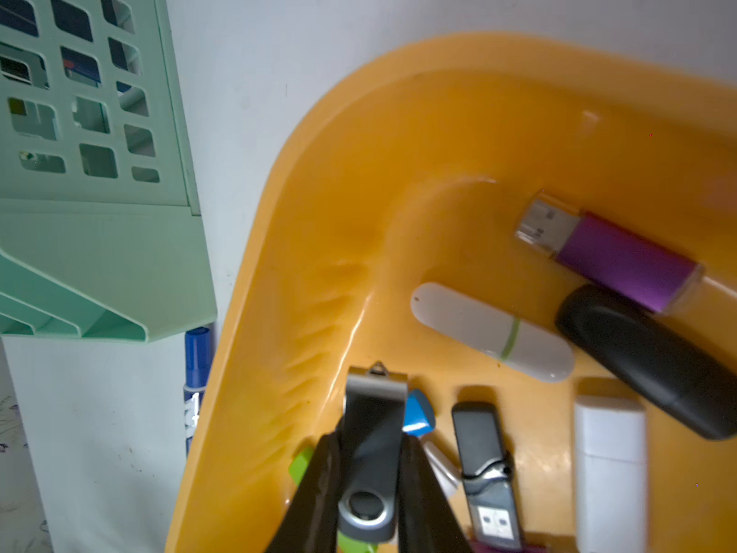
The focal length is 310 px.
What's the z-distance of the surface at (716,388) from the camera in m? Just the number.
0.088
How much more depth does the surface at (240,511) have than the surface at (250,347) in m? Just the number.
0.053
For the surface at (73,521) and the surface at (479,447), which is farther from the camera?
surface at (73,521)
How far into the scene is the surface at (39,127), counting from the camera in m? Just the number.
0.130
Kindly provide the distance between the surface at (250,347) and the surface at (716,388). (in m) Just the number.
0.135
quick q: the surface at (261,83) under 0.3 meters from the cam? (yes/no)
yes
